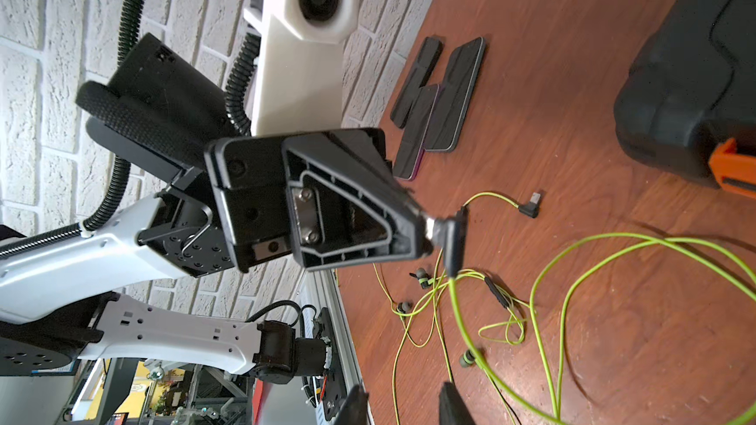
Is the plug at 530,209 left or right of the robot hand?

right

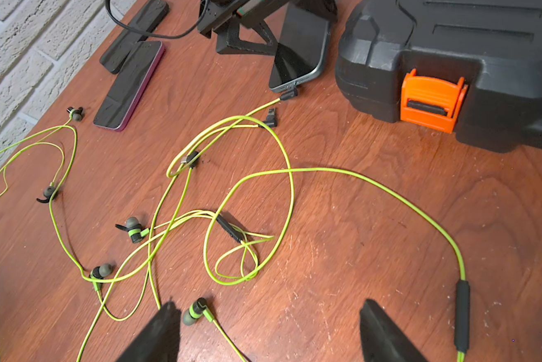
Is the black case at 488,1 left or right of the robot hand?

right

